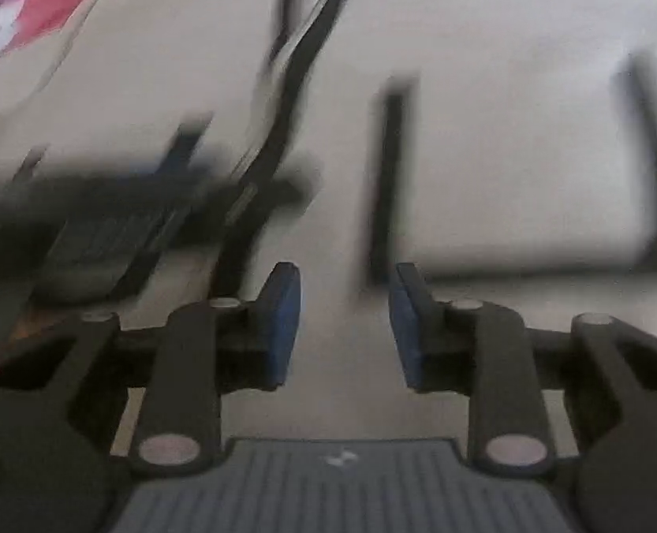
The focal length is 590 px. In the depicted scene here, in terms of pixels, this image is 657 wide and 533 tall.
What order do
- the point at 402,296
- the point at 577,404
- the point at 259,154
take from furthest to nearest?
1. the point at 259,154
2. the point at 402,296
3. the point at 577,404

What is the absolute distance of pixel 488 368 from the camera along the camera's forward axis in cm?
7.8

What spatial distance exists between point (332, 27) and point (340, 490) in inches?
11.98

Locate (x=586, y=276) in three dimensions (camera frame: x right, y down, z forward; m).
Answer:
(0.078, 0.005, 0.168)

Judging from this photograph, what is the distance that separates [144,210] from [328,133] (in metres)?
0.11

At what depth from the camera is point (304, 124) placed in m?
0.27

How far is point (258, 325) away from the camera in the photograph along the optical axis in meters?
0.10

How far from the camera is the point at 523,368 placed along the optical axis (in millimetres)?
77

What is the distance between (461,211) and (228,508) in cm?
16.4

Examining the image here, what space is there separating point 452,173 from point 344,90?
0.09 m

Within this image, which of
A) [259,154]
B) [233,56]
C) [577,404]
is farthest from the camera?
[233,56]

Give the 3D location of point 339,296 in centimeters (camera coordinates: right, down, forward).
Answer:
(0.4, 1.0, 19.3)

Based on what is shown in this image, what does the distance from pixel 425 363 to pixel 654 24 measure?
0.23 meters

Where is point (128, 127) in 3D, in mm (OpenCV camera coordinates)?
(-115, -76, 315)

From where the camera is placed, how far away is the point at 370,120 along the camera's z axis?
253mm

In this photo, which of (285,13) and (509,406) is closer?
(509,406)

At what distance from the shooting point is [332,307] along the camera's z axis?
0.625ft

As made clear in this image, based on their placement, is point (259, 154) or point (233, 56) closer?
point (259, 154)

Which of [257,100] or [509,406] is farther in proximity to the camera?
[257,100]

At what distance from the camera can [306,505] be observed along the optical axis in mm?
57

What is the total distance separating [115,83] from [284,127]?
0.526 ft

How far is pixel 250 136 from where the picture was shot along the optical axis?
10.79 inches

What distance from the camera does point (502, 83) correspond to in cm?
24.2
